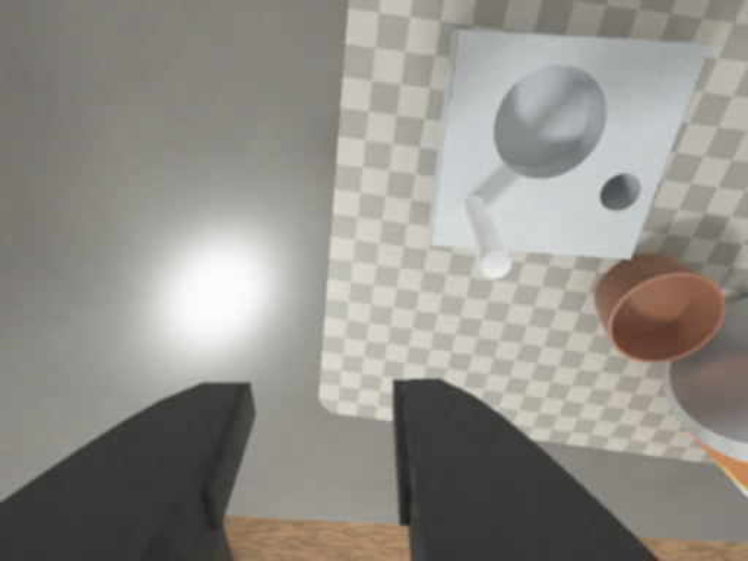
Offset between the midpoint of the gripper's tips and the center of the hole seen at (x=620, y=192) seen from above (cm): 9.4 cm
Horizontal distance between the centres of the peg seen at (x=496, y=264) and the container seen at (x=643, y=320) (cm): 8.9 cm
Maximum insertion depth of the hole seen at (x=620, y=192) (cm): 1.7 cm
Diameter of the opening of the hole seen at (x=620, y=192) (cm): 1.3 cm
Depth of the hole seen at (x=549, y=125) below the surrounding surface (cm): 1.6 cm
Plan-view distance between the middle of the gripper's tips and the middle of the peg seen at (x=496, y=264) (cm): 4.6 cm
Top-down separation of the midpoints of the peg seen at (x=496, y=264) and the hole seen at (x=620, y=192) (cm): 5.0 cm
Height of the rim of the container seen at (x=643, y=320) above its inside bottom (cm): 1.6 cm
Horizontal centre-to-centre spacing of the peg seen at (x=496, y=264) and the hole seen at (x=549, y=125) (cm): 3.5 cm
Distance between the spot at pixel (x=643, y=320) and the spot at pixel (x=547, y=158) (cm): 8.6 cm
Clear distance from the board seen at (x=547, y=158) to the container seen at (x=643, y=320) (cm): 0.9 cm
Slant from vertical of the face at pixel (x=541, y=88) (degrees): 90 degrees
